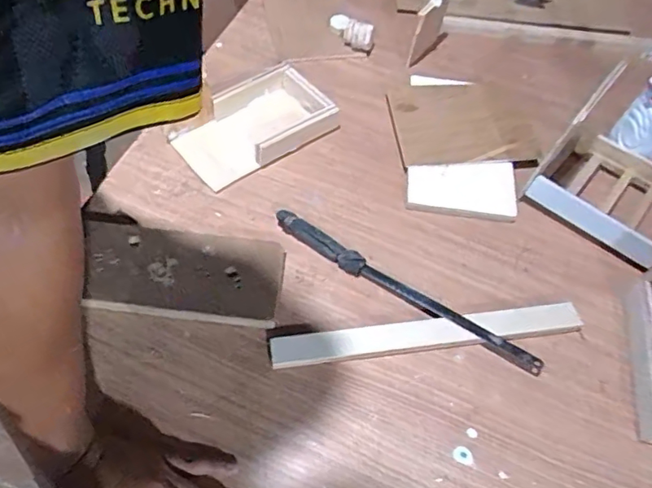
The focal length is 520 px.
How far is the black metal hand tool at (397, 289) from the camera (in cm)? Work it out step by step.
Edge pixels: (276, 216), (540, 373)
Actual span parallel to the image plane ≈ 31.7 cm
Span in pixels = sqrt((540 - 276)^2 + (373 - 216)^2) = 307 px
Depth = focal length * actual span / span in pixels = 520 * 31.7 / 307 = 53.7 cm
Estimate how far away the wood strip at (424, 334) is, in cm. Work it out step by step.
Edge pixels: (268, 354), (580, 316)
Actual span parallel to the image plane ≈ 31.7 cm
Span in pixels = sqrt((580 - 268)^2 + (354 - 316)^2) = 314 px
Depth = focal length * actual span / span in pixels = 520 * 31.7 / 314 = 52.5 cm
